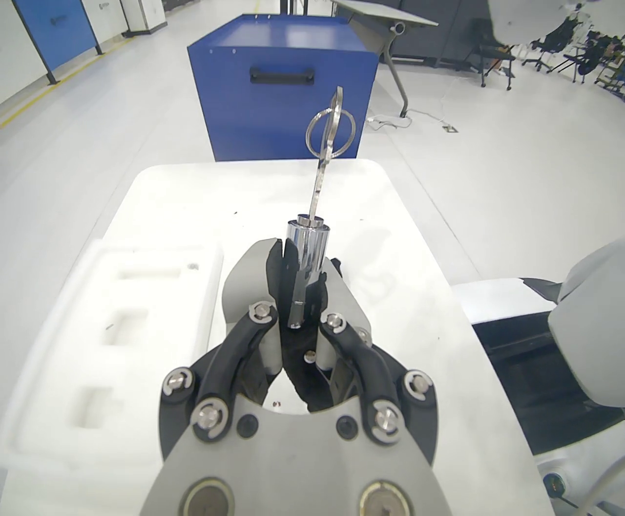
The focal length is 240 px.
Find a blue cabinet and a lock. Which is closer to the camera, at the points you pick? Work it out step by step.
Blue cabinet: at (283, 88), depth: about 51.5 cm
Lock: at (309, 245), depth: about 11.0 cm
Compare the depths: 11.0 < 51.5
Closer to the camera: lock
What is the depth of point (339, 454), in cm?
5.1
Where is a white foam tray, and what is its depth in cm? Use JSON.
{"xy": [64, 311], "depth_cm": 29.3}
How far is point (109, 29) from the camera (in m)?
3.658
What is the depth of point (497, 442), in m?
0.247
